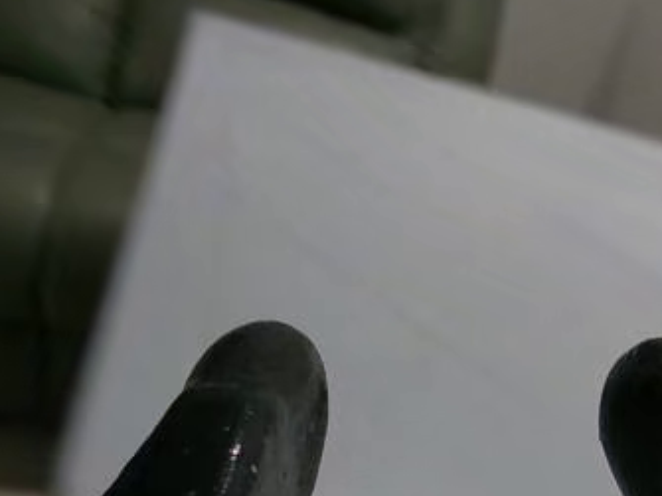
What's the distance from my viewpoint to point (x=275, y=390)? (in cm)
8 centimetres.
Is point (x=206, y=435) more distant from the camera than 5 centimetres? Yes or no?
Yes.
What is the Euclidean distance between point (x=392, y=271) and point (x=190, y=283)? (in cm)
10 centimetres.
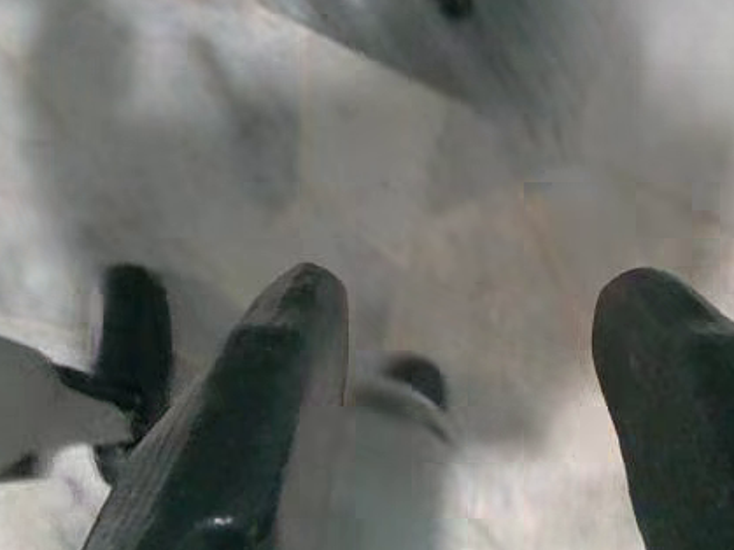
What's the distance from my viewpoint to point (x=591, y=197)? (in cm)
63 centimetres.
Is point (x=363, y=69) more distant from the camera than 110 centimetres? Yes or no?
No.
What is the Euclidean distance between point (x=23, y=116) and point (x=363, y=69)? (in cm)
31 centimetres.
